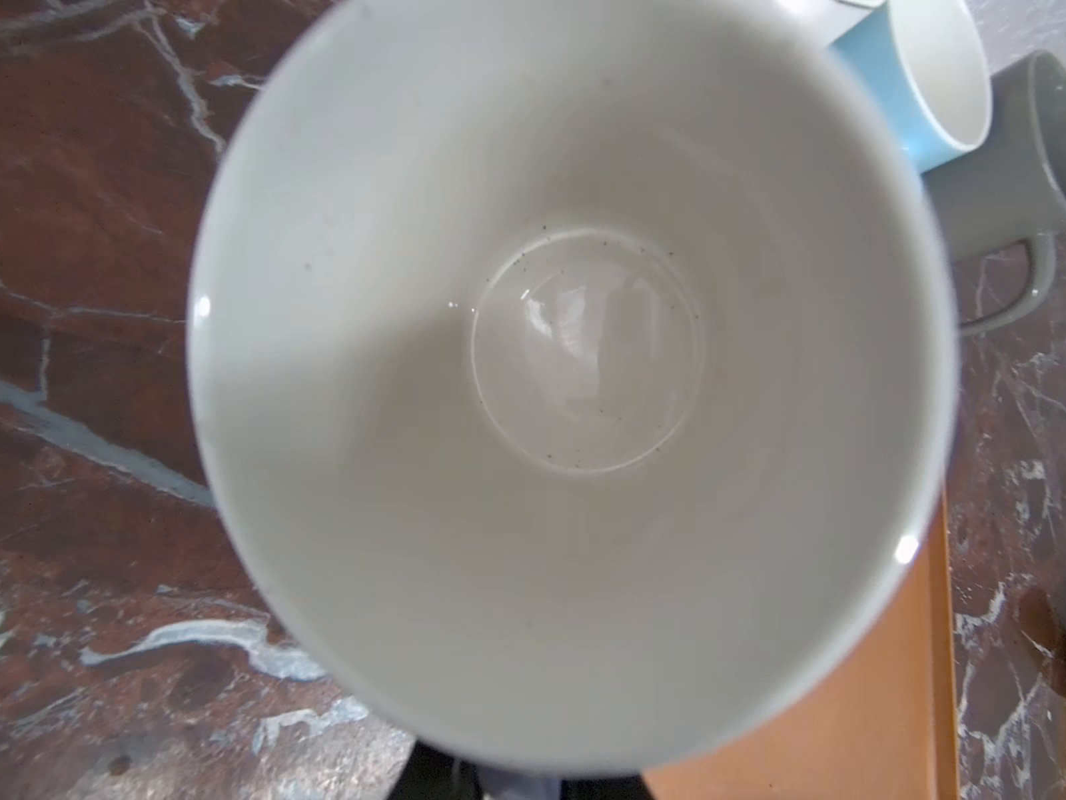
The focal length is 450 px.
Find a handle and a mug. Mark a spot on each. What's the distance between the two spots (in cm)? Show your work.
Handle: pixel (1042, 254), depth: about 21.5 cm
Mug: pixel (1020, 190), depth: about 20.4 cm
Gap across the image: about 3.3 cm
Depth gap = 21.5 - 20.4 = 1.1 cm
Distance = sqrt(gap across the image^2 + depth gap^2) = sqrt(3.3^2 + 1.1^2) = 3.5 cm
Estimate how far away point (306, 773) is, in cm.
14.9
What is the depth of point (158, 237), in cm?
14.9
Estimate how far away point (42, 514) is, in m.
0.130
